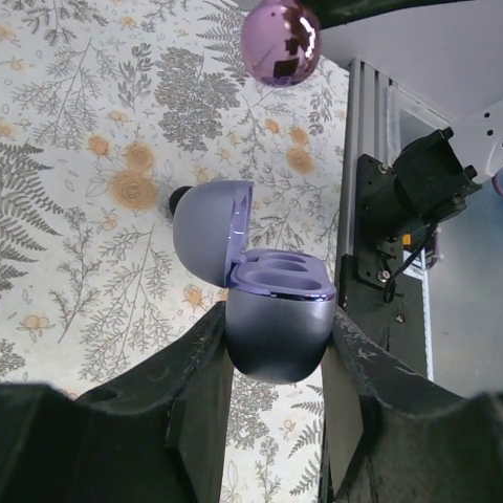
How close are the fingertips to the lavender charging case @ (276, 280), distance-wise? A rough figure will do.
4 centimetres.
